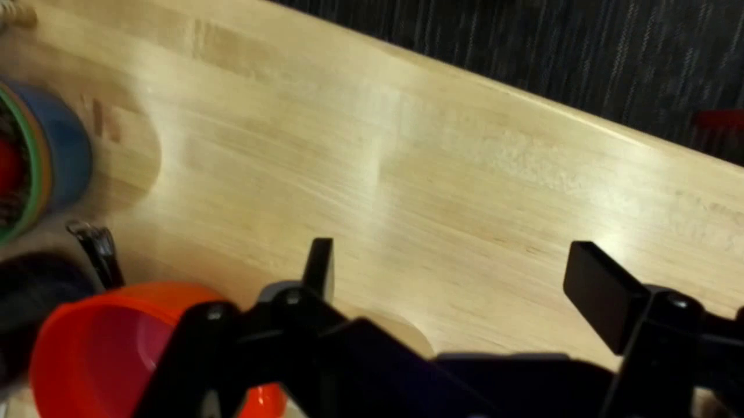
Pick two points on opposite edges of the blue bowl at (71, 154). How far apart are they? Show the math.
Real size ≈ 8.3 cm
Edge pixels: (39, 88), (76, 201)
Apparent size = √((76 − 39)² + (201 − 88)²) = 119 px
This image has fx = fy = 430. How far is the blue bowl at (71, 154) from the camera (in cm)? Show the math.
Depth = focal length × real size / apparent size = 430 × 8.3 / 119 = 30.0 cm
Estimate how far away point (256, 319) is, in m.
0.112
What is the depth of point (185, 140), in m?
0.316
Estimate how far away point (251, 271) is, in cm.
33.0
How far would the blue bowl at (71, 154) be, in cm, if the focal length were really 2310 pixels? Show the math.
Depth = focal length × real size / apparent size = 2310 × 8.3 / 119 = 161.1 cm
